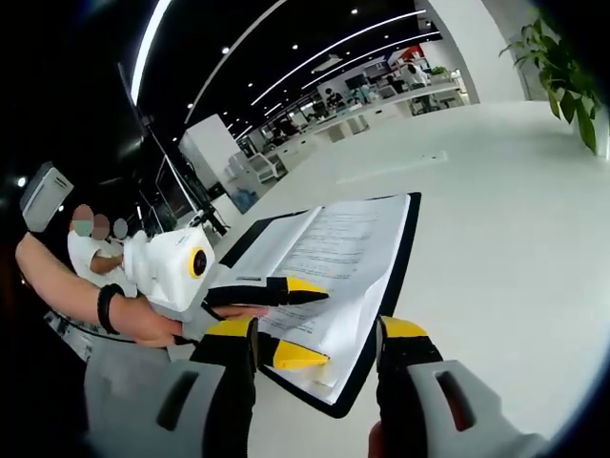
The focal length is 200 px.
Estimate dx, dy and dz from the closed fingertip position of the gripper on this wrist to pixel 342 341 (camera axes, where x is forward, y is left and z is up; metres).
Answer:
(0.036, -0.023, -0.035)

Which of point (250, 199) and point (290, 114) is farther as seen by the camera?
point (290, 114)

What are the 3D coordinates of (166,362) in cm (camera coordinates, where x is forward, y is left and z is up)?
(26.9, 30.5, -26.8)

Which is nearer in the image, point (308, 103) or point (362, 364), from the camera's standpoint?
point (362, 364)

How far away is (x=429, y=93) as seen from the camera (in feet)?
4.963

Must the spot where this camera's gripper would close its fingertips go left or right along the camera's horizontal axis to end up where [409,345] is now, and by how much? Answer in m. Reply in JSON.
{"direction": "right", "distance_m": 0.036}

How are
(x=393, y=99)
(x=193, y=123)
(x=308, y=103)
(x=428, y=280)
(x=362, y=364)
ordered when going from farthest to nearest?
1. (x=308, y=103)
2. (x=193, y=123)
3. (x=393, y=99)
4. (x=428, y=280)
5. (x=362, y=364)

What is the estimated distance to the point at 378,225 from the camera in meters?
0.276

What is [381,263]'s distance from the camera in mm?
218

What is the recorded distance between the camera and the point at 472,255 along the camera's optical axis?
0.160 metres

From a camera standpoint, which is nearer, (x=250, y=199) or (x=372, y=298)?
(x=372, y=298)

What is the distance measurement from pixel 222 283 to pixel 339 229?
0.194 meters

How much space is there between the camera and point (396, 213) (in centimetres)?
27.9

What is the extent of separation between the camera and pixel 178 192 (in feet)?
1.957

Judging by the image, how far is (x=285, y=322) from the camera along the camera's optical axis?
21.6 centimetres

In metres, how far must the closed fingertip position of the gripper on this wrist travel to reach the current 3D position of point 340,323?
0.062

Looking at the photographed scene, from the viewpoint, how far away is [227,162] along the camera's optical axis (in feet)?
13.560

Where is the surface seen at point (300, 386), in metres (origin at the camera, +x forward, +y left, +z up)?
(0.145, 0.011, -0.140)

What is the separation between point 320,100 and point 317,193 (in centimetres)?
555.5

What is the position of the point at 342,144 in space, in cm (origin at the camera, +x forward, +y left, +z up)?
(91.2, -14.6, 43.6)

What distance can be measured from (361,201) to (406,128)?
518 mm

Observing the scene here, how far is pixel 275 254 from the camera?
0.364 metres

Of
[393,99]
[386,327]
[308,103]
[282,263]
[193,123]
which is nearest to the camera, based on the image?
[386,327]

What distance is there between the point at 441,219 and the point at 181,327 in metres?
0.317

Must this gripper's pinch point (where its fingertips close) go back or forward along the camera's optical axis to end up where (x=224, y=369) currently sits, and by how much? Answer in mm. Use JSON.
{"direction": "back", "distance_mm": 69}

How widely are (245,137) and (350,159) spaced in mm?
5204

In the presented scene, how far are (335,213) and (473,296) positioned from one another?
263 millimetres
